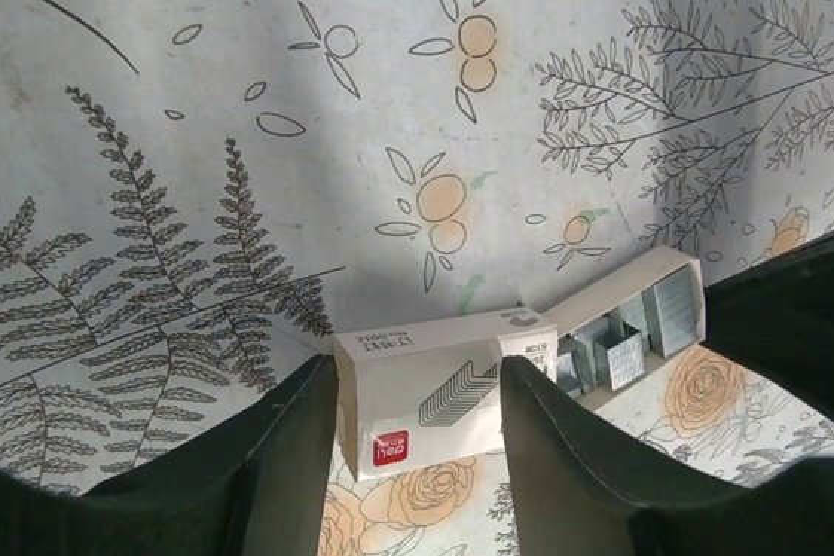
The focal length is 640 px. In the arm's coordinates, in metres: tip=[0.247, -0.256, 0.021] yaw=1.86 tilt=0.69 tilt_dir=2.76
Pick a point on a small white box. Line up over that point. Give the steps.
Small white box: pixel (419, 369)
Where the gripper would land: (420, 360)
Offset right in the image ≈ -0.003 m
Offset up in the image ≈ 0.001 m
Image right, in the arm's axes = (cos(yaw), sin(yaw)) = (cos(1.86), sin(1.86)) = (-0.285, 0.958)
Image up, in the arm's axes = (-sin(yaw), cos(yaw)) = (-0.958, -0.285)
Move = offset right × image right + offset up × image up = -0.003 × (-0.285, 0.958) + 0.001 × (-0.958, -0.285) = (0.000, -0.003) m
New position = tip + move = (0.247, -0.256) + (0.000, -0.003) = (0.247, -0.259) m
Distance to move = √(0.000² + (-0.003)²) = 0.003 m
Lined up before the move (within 0.02 m)? 0.003 < 0.02, so yes
